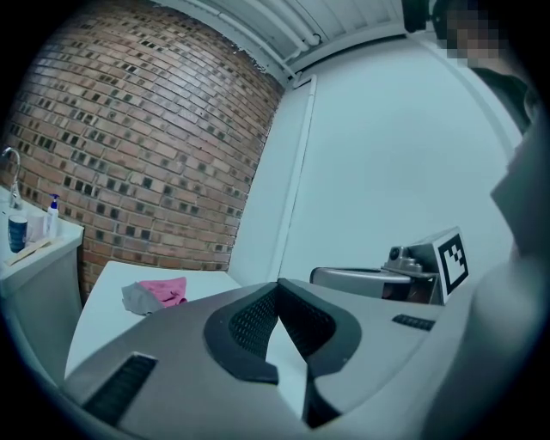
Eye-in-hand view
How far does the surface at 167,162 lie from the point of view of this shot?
That's 50.5cm.
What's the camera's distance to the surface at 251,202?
I'd estimate 82.0cm.
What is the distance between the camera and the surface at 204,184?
I'd estimate 66.4cm.
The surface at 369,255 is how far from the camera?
That's 34.3cm.
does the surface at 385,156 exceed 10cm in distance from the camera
Yes
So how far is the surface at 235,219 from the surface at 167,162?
They're about 50.7cm apart.
